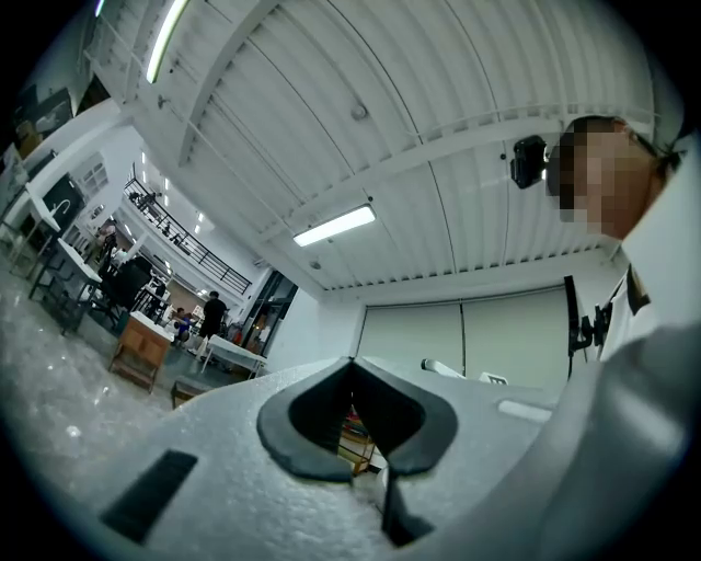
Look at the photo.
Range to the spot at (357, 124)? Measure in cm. The depth is 113.6 centimeters.
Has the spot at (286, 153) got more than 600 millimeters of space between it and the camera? yes
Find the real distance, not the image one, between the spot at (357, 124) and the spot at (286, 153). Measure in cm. Somewhere around 83.0 centimeters.
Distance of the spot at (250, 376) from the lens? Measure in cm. 313.6 centimeters from the camera.
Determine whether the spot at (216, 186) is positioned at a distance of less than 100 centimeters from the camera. no
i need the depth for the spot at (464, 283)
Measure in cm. About 221.9 centimeters from the camera.
